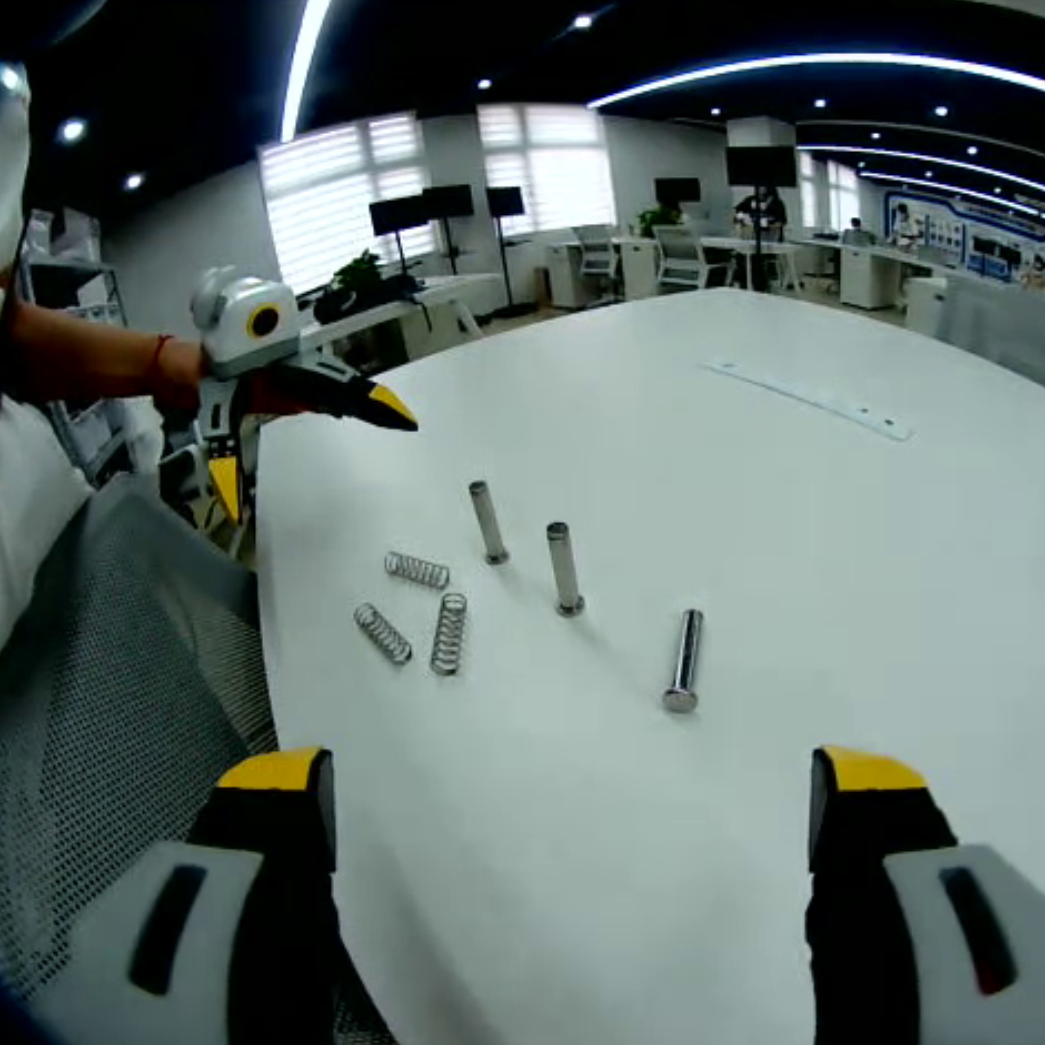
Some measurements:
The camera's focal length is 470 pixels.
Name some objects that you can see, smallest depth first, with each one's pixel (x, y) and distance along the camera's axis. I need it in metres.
1. metal pin: [681, 697], 0.208 m
2. metal spring: [445, 657], 0.250 m
3. metal spring: [385, 637], 0.264 m
4. metal pin: [570, 603], 0.269 m
5. metal pin: [479, 492], 0.286 m
6. metal spring: [430, 574], 0.307 m
7. white plastic strip: [861, 414], 0.443 m
8. black monitor: [745, 165], 2.551 m
9. white office chair: [683, 256], 3.225 m
10. black monitor: [387, 216], 3.314 m
11. green potted plant: [650, 219], 3.459 m
12. white cabinet: [639, 259], 3.472 m
13. black monitor: [454, 201], 3.564 m
14. black monitor: [501, 201], 3.857 m
15. white cabinet: [868, 281], 3.898 m
16. white office chair: [599, 256], 3.935 m
17. black monitor: [672, 192], 4.577 m

